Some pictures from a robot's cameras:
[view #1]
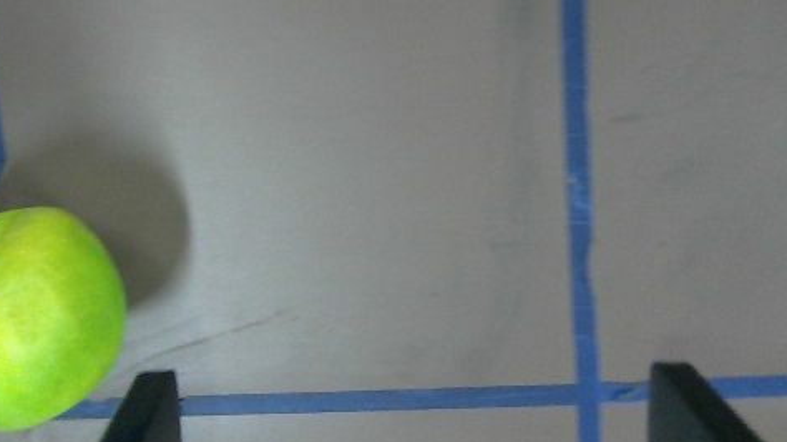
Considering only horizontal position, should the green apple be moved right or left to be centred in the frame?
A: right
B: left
A
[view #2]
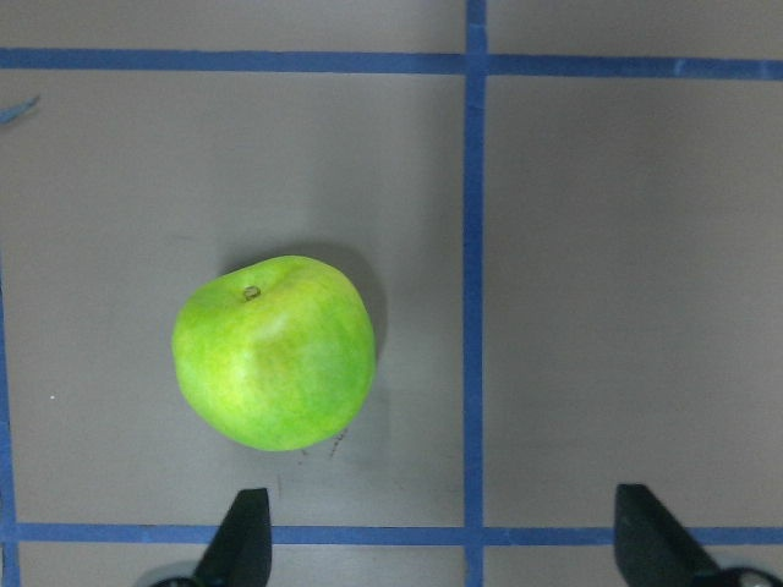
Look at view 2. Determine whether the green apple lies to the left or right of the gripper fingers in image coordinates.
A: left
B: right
A
